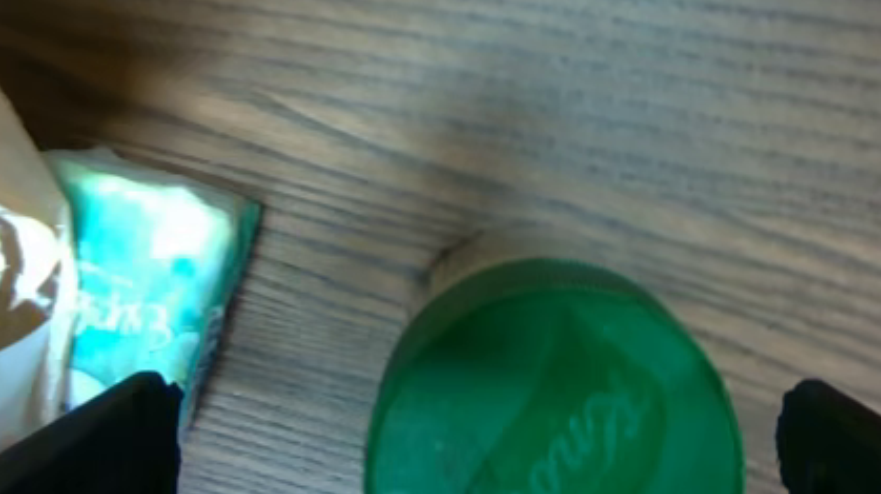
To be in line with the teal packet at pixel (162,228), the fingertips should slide 8 centimeters left.
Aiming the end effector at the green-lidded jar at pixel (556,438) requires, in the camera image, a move down.
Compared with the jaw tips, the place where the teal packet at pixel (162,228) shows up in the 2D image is higher.
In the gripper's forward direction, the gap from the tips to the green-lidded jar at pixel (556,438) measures 1 centimeter.
